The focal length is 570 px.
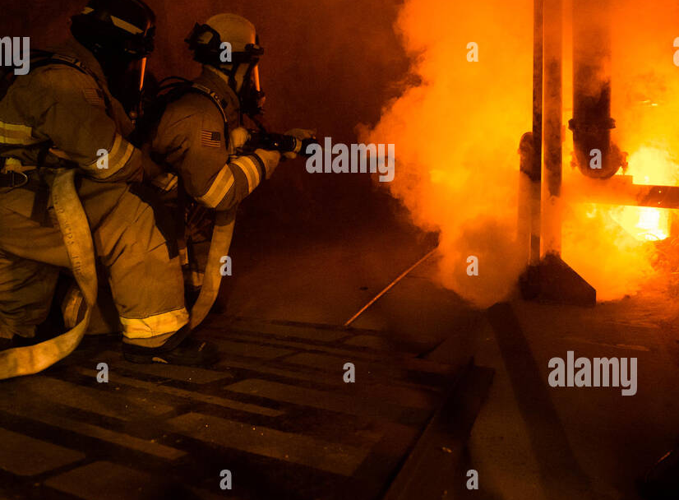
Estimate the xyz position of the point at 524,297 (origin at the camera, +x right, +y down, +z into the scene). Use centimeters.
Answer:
(175, 44, 536)

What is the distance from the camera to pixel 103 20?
296 cm

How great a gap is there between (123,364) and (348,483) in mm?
1659

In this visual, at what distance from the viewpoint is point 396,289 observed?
607 centimetres

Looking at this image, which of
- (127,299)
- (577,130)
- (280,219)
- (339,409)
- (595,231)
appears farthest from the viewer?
(280,219)

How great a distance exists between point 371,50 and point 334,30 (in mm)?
857

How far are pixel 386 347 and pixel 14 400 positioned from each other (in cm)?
211

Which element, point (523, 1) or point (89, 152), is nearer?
point (89, 152)

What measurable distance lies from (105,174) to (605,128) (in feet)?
14.1

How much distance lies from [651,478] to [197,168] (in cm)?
266

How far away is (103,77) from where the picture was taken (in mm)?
3030

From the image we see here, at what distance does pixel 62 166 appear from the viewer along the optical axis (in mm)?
2926

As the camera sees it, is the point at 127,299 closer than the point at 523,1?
Yes

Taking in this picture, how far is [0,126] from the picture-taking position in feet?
9.06

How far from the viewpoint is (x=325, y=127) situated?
9965 millimetres

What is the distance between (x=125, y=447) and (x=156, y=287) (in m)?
1.08

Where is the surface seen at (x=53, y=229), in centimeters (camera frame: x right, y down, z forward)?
(-150, -11, 300)

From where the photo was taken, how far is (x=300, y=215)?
9946 millimetres

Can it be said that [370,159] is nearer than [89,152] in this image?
No

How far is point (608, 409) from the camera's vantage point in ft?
10.5

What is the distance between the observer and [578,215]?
6.23 metres

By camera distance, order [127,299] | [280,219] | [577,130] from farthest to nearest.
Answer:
[280,219] > [577,130] > [127,299]

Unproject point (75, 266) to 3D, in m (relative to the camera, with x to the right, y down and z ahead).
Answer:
(-1.36, 0.08, 2.96)
